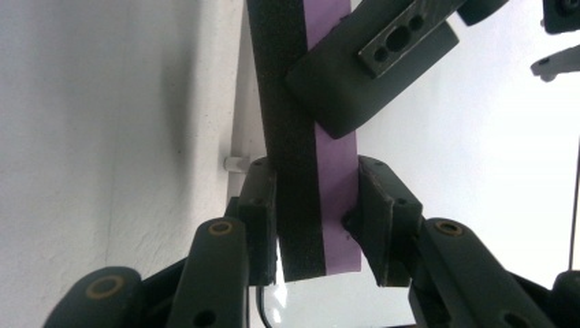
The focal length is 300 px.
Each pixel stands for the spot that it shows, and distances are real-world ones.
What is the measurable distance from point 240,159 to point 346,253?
10.2 centimetres

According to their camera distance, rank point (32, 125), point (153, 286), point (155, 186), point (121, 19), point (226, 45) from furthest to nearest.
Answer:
point (226, 45), point (155, 186), point (121, 19), point (32, 125), point (153, 286)

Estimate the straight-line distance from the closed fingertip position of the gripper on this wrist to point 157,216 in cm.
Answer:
7.7

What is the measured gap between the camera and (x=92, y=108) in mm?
104

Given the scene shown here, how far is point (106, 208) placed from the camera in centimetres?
11.3

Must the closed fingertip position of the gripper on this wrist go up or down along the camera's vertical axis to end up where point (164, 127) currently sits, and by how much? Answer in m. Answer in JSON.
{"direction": "up", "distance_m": 0.023}

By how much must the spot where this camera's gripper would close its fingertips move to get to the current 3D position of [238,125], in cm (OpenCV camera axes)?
(-4.2, -3.2, 8.3)

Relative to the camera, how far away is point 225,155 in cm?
18.4

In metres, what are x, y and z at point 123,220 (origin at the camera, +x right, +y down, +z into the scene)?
(-0.068, 0.023, 0.121)

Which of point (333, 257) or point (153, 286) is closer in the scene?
point (153, 286)

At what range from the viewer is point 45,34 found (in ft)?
0.293

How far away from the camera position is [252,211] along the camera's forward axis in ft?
0.251

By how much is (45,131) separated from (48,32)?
0.100 ft

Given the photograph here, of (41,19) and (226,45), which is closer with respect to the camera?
(41,19)

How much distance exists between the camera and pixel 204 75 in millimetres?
159

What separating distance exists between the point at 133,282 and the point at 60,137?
65 millimetres

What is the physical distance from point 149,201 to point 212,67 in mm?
80

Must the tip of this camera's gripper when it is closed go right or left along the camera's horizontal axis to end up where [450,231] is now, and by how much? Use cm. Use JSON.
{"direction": "right", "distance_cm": 3.1}

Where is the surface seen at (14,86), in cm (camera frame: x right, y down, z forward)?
(-7.8, -2.2, 8.4)

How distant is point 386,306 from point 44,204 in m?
0.213

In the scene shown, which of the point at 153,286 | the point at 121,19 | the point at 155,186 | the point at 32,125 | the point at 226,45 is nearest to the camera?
the point at 153,286

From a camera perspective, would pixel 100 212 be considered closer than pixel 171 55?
Yes

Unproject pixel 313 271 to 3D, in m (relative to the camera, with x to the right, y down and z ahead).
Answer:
(0.009, 0.039, 0.106)

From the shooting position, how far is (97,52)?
10.4 cm

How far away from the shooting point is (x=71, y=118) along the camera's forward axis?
0.323 feet

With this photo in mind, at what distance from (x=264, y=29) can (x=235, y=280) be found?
6.3 centimetres

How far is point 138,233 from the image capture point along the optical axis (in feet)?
0.422
